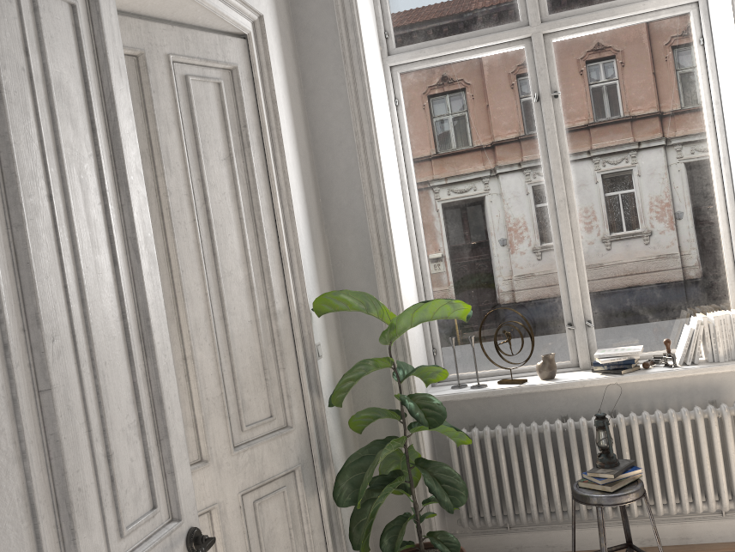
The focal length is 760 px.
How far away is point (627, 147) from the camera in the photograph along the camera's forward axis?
420 centimetres

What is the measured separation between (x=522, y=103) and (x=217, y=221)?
204cm

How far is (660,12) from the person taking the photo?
4103 mm

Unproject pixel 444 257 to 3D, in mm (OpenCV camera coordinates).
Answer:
(455, -111, 4476)

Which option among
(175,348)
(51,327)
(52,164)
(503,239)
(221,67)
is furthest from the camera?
(503,239)

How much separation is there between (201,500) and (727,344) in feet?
9.02

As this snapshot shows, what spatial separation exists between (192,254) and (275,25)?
55.8 inches

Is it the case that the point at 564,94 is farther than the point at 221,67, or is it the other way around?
the point at 564,94

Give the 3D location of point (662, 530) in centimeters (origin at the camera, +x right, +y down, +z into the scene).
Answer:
(157, 135, 404)

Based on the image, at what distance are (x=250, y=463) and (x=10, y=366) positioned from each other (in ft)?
5.18

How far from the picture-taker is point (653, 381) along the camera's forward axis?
4.02 metres

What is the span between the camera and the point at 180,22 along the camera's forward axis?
3122mm

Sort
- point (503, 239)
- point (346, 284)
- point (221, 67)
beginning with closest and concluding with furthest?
point (221, 67), point (346, 284), point (503, 239)

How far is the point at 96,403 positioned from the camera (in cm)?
200

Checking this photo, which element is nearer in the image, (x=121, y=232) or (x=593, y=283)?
(x=121, y=232)

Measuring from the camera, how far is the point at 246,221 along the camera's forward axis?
3.30 m

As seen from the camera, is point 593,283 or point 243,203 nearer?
point 243,203

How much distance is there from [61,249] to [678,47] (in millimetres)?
3501

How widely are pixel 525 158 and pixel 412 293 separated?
1.01m

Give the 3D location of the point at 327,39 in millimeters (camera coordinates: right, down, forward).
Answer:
(-214, -1256, 4038)

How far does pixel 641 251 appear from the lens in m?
4.22

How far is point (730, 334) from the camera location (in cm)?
393

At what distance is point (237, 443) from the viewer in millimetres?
3124
